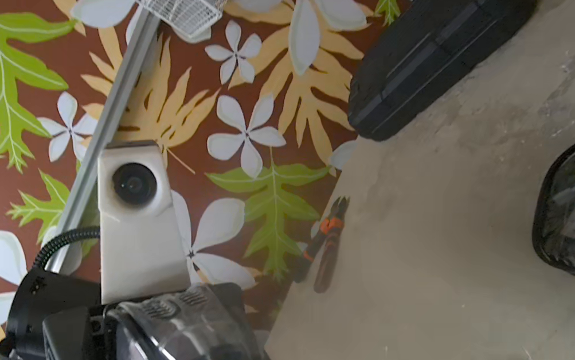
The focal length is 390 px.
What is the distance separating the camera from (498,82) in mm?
507

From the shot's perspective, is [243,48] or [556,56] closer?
[556,56]

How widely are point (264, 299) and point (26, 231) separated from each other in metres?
0.45

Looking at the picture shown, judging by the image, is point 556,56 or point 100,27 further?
point 100,27

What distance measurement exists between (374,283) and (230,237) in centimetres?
29.9

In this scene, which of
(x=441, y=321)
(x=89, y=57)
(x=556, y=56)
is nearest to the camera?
(x=441, y=321)

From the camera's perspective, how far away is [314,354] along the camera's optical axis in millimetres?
565

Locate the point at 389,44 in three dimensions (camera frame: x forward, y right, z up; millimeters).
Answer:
(630, 141, 177)

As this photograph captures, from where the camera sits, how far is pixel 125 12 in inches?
24.93

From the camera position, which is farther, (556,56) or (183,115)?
(183,115)

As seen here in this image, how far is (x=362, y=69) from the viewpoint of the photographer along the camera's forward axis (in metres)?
0.68

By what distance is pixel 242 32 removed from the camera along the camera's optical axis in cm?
71.6

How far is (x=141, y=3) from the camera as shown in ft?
2.06

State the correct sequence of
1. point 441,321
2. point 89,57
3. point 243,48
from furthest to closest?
point 243,48 → point 89,57 → point 441,321

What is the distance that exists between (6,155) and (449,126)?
649 millimetres

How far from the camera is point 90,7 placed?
614mm

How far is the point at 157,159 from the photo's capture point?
0.617 ft

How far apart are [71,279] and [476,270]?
37.3 cm

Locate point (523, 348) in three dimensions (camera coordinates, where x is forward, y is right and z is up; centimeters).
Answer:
(33.5, 19.1, -13.1)

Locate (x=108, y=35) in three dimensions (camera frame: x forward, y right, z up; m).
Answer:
(0.625, -0.292, 0.214)

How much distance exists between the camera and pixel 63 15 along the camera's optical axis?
59.9 centimetres

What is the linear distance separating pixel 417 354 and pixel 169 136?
1.622 ft

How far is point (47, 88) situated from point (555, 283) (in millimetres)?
684
